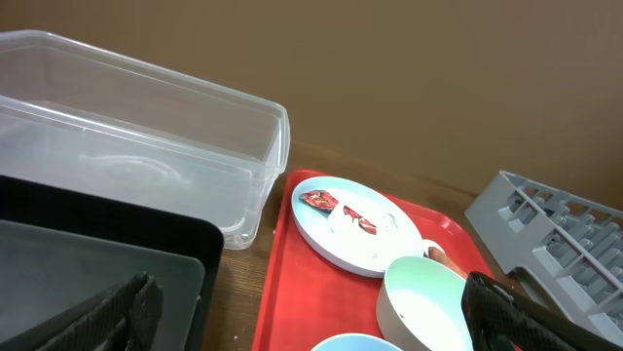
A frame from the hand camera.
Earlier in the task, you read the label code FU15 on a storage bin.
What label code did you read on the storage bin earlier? The label code I read on the storage bin was FU15.
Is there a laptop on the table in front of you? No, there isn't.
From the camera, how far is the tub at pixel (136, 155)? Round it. It's about 27 cm away.
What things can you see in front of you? I can see a clear plastic bin, a black tray, a red tray, a pale plate with a wrapped item on it, a white cup, part of a light blue round dish, a grey rack with slots, and dark gripper parts at the edges.
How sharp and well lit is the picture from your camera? The picture is fairly sharp and evenly lit, though the lighting is a little dim.
